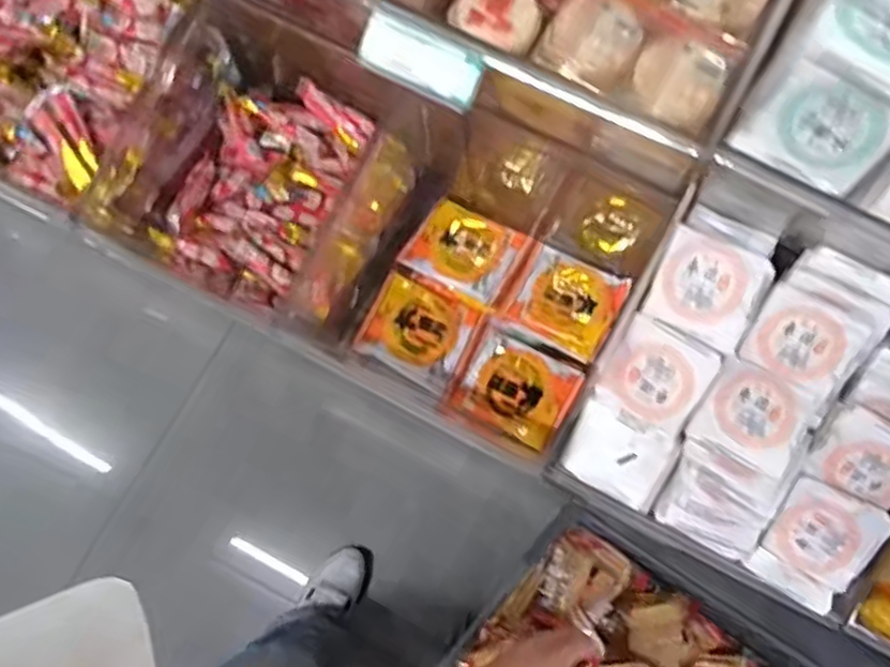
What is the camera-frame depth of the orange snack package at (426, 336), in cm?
85.5
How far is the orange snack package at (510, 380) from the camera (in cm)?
83.8
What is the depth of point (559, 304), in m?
0.844
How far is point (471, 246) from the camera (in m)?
0.854
